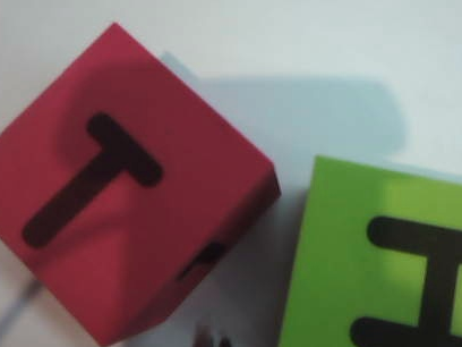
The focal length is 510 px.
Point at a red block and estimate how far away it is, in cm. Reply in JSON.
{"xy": [118, 186], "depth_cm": 10.9}
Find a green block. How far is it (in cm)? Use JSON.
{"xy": [354, 272], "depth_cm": 10.2}
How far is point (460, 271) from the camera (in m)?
0.101
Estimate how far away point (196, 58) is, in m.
0.168
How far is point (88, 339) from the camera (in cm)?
15.1
